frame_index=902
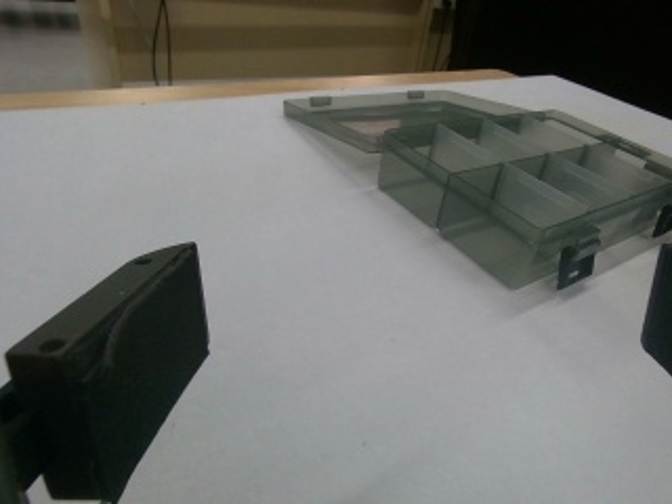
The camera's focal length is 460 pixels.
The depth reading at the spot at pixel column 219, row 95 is 48.9 centimetres.
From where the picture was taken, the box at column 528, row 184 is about 26.4 centimetres away.
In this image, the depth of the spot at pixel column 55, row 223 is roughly 24.9 centimetres.
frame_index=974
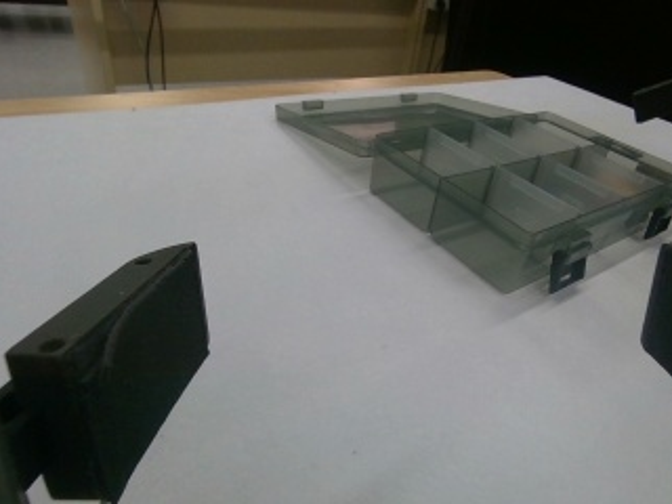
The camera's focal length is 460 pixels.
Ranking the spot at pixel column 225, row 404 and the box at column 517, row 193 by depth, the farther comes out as the box at column 517, row 193.
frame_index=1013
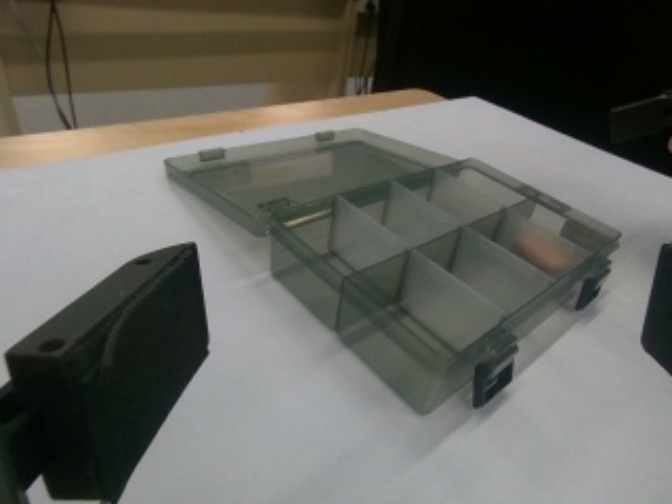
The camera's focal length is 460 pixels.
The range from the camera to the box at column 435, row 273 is 23.6 centimetres.
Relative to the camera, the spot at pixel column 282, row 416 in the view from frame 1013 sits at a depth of 20.2 centimetres.
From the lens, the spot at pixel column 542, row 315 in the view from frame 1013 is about 26.3 centimetres away.
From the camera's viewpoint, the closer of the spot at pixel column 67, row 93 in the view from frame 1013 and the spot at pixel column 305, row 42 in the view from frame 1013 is the spot at pixel column 67, row 93 in the view from frame 1013.
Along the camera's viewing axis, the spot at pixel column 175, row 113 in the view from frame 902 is 38.6 centimetres out.
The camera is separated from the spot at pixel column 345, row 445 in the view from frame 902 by 16.0 centimetres.
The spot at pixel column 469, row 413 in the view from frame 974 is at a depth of 17.8 centimetres.
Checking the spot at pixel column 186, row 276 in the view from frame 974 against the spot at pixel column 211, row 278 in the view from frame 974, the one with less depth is the spot at pixel column 186, row 276 in the view from frame 974.
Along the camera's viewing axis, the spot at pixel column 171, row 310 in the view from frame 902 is 7.9 centimetres out.
